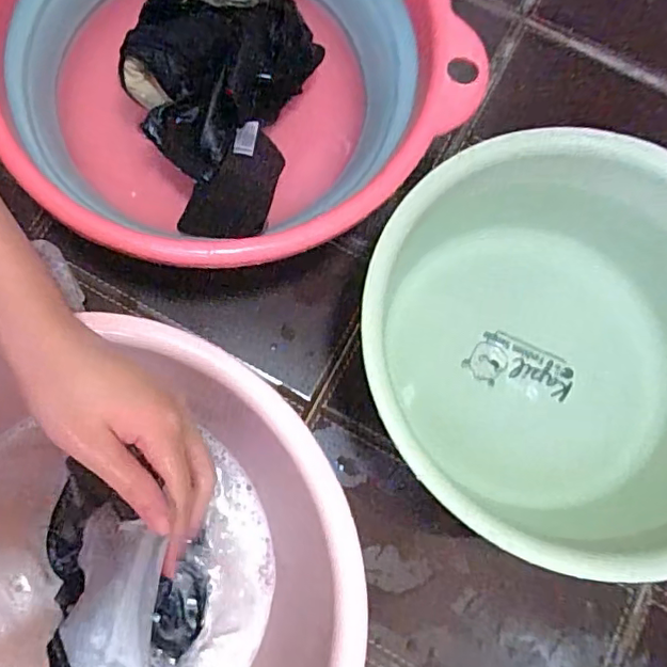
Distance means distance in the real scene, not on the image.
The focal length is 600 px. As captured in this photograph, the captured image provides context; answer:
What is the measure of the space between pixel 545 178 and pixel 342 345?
0.203 meters

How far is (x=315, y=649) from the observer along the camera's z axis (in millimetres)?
448

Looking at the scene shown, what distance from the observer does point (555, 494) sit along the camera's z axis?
52.2 centimetres

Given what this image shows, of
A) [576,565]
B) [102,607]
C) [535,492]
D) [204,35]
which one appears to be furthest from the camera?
[535,492]

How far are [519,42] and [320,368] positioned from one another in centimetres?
40.9

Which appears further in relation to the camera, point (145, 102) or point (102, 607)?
point (145, 102)

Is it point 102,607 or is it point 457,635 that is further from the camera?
point 457,635

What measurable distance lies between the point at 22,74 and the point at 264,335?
296mm

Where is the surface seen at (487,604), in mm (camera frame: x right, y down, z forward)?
(118, 226, 537)

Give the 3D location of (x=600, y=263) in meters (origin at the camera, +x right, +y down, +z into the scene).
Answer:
(0.208, -0.058, 0.552)

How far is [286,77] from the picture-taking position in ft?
1.629

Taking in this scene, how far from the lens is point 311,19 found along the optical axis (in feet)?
1.748

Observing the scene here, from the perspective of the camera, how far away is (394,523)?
0.528m

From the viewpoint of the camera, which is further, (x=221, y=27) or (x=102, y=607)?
(x=221, y=27)

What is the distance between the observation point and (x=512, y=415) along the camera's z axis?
0.536 meters

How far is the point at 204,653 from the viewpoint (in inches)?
17.53

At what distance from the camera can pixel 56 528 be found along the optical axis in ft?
1.442

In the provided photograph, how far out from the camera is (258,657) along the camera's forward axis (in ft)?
1.509

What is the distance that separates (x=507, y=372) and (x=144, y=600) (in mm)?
368

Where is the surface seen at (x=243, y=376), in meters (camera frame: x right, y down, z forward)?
(-0.062, 0.028, 0.385)

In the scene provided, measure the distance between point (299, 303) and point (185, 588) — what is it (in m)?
0.255

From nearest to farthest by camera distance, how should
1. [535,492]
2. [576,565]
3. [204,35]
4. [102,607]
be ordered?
[102,607] < [576,565] < [204,35] < [535,492]

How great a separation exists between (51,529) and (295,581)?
198mm
